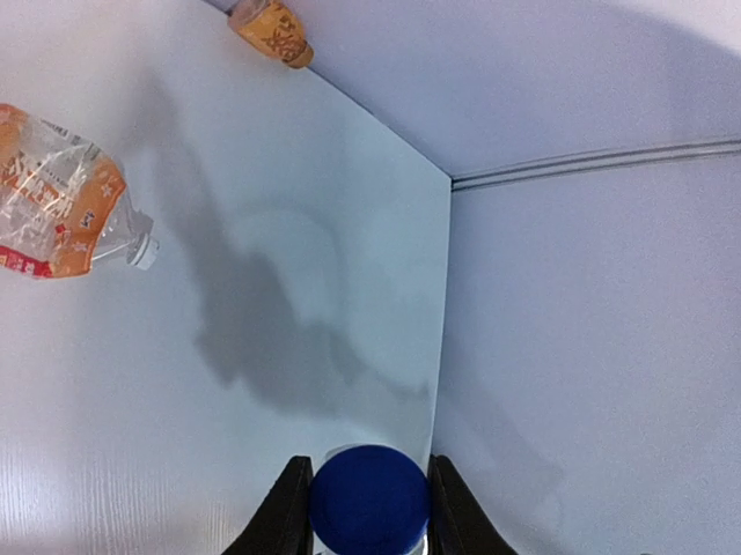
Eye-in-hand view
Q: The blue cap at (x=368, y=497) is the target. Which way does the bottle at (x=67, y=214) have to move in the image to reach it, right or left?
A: right
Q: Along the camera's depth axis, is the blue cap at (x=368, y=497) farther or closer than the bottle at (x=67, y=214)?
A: closer
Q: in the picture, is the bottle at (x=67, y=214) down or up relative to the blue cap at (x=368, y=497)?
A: up
